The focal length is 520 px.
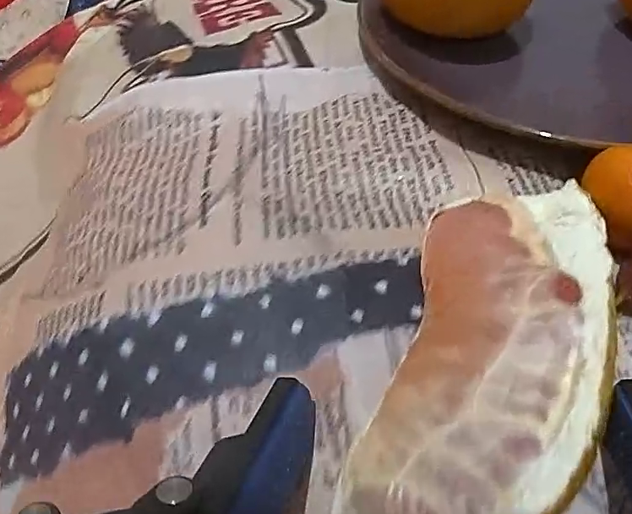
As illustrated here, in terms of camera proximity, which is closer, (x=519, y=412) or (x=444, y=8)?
(x=519, y=412)

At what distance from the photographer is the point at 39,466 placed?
0.131 meters

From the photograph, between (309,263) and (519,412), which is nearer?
(519,412)

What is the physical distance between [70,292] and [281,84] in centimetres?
11.1

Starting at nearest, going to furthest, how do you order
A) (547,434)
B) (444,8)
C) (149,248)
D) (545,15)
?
(547,434)
(149,248)
(444,8)
(545,15)

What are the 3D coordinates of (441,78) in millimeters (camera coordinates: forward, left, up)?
(180, -44, 66)

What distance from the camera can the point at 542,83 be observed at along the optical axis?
0.588 ft

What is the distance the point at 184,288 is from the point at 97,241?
4.3 cm

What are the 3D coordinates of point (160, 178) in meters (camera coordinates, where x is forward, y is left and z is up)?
(0.177, 0.056, 0.027)

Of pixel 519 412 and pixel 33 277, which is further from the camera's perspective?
pixel 33 277

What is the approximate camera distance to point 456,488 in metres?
0.089

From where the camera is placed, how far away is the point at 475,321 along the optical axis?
0.365 ft

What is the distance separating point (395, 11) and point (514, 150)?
77 millimetres

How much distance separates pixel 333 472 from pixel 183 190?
10.3 centimetres

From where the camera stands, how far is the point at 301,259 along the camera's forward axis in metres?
0.148

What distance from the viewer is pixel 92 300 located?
151 mm

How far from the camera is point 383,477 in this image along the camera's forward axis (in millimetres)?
96

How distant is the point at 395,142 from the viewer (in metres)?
0.174

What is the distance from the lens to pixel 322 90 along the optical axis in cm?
19.6

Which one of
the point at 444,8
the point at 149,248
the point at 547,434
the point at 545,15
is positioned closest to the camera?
the point at 547,434

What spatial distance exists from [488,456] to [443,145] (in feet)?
0.365

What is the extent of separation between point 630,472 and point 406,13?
0.582ft

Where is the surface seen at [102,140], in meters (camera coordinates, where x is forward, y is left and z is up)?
(0.198, 0.090, 0.046)
